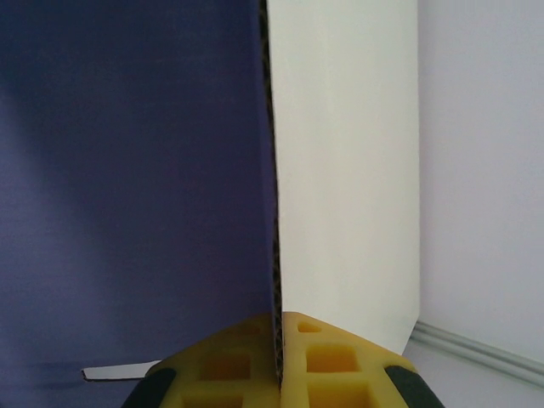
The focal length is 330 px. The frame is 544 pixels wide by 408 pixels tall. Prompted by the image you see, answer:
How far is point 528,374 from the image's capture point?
0.485m

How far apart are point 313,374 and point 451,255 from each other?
514mm

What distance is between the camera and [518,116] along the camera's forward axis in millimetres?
370

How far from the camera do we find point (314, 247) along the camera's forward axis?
269 mm

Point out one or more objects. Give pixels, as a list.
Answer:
- upright panel [128,170]

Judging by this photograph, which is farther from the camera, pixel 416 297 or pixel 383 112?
pixel 416 297

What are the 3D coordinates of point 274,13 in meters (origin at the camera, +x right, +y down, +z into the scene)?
(0.001, -0.109, 0.189)

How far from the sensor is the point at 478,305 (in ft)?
1.672

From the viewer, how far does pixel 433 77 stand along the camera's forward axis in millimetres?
398

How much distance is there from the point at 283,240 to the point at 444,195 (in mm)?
329

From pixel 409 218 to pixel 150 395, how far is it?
46.1 centimetres

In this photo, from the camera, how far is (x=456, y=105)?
0.401 meters

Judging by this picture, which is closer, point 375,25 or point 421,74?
point 375,25

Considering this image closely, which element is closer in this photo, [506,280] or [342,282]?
[342,282]

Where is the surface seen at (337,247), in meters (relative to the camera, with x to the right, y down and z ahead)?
(0.058, 0.040, 0.302)

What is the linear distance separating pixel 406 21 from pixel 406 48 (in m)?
0.026

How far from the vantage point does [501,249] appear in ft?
1.470

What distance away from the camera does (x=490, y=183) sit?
16.49 inches
